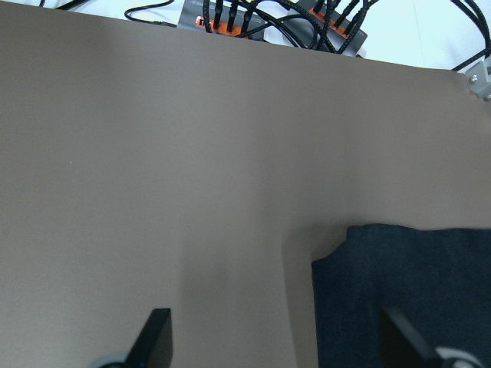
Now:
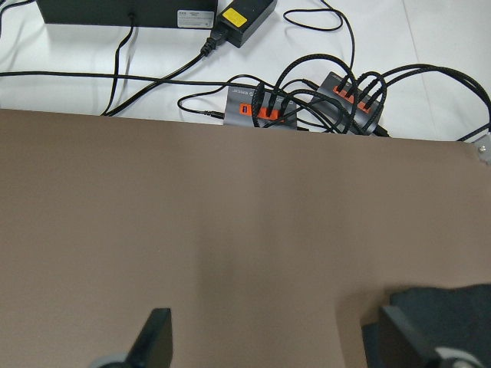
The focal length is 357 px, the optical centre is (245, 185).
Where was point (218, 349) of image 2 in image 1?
[132, 275]
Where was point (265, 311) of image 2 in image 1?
[195, 237]
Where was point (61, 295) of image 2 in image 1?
out of view
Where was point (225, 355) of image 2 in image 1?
[140, 283]
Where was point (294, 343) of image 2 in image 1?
[228, 275]
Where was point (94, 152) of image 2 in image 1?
[5, 45]
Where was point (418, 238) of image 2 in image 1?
[389, 172]
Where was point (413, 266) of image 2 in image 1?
[381, 201]
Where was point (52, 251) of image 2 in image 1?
out of view
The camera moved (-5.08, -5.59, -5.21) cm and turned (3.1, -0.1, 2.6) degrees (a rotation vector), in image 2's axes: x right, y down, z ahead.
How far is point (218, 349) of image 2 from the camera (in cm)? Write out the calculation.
Same point in image 1: (132, 275)
Lens distortion: small
Without the rotation = (132, 275) rotated by (-3.1, 0.1, -2.6) degrees = (136, 301)
Shift in x = 136 - 218 = -82 px
Pixels from centre = 136 - 245 = -109 px
Depth = (focal length * move right - pixels from centre * move ahead) / shift = (357 * (-5.08) - (-109) * (-5.21)) / (-82) = (-1813.56 - 567.89) / (-82) = -2381.45 / (-82) = 29.0 cm
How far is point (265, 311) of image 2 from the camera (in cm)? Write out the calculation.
Same point in image 1: (195, 237)
Lens distortion: small
Without the rotation = (195, 237) rotated by (-3.1, 0.1, -2.6) degrees = (198, 259)
Shift in x = 198 - 265 = -67 px
Pixels from centre = 198 - 245 = -47 px
Depth = (focal length * move right - pixels from centre * move ahead) / shift = (357 * (-5.08) - (-47) * (-5.21)) / (-67) = (-1813.56 - 244.87) / (-67) = -2058.43 / (-67) = 30.7 cm
